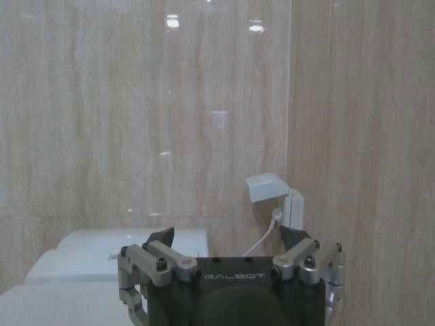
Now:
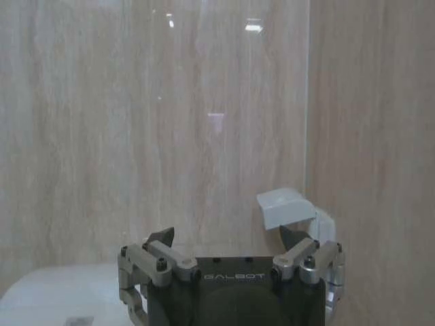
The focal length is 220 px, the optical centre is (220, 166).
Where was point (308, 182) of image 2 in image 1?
[288, 169]
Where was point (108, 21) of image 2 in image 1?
[131, 39]
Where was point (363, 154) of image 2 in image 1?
[319, 145]
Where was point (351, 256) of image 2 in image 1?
[312, 220]
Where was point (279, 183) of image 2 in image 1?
[265, 169]
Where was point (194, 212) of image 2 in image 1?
[197, 191]
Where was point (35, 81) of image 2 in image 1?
[74, 86]
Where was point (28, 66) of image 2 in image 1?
[69, 75]
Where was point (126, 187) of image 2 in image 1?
[144, 171]
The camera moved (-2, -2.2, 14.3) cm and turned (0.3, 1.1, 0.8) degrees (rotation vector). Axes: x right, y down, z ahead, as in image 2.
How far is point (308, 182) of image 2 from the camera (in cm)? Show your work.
Match in image 1: (288, 169)
Lens distortion: small
Without the rotation = (288, 169) rotated by (-0.3, -1.1, -0.8) degrees = (283, 169)
Parallax in x = 283 − 308 = -25 px
Pixels from centre = 283 − 220 = 63 px
Depth = (focal length × move right − pixels from centre × move ahead) / parallax = (220 × (-2) − 63 × 14.3) / (-25) = (-440 − 900.9) / (-25) = -1340.9 / (-25) = 53.6 cm
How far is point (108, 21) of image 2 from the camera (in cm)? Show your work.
Match in image 1: (131, 39)
Lens distortion: small, but non-square pixels can throw off triangulation
Depth ≈ 54.4 cm
